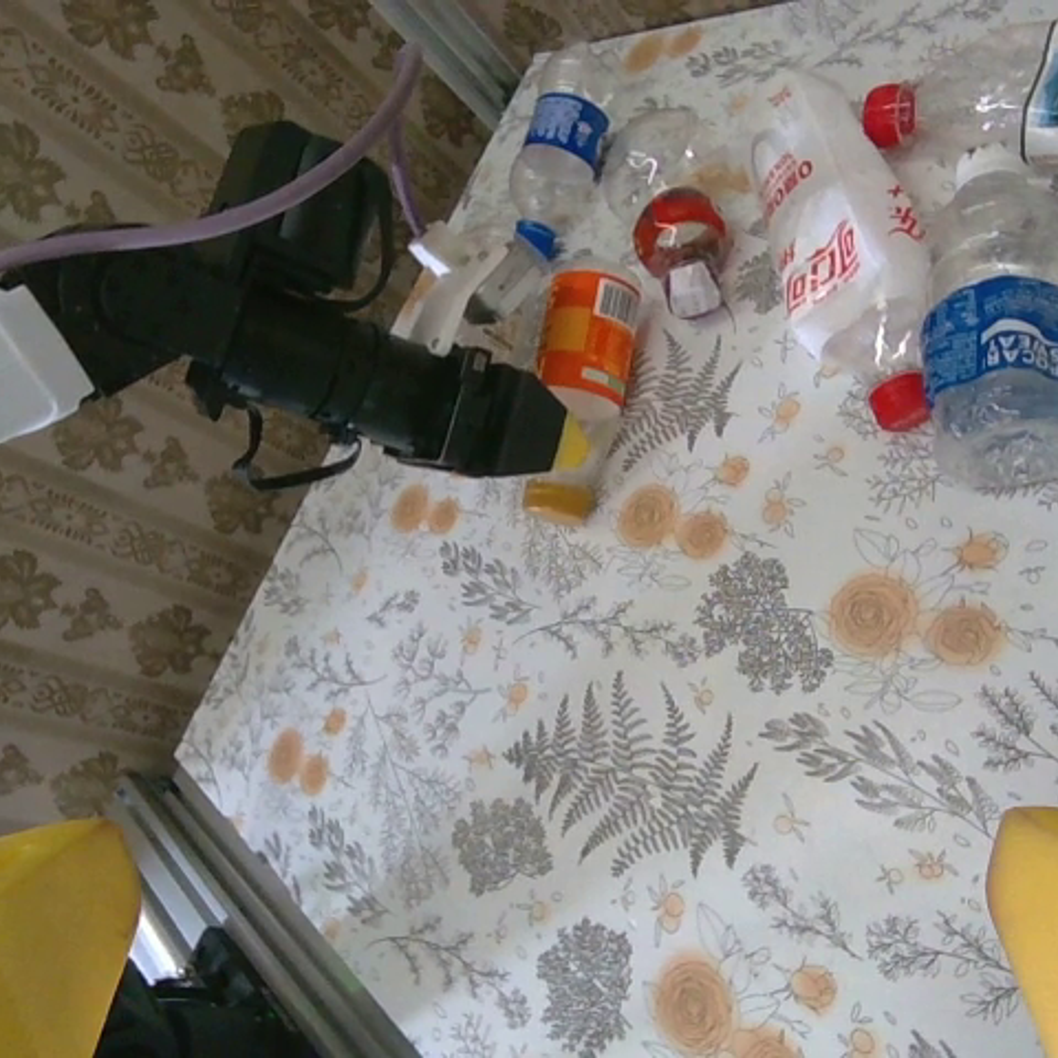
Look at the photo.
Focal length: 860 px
the small blue-capped bottle width estimate (inches) = 2.2
blue-labelled bottle pixel = [1008, 364]
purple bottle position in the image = Purple bottle not visible
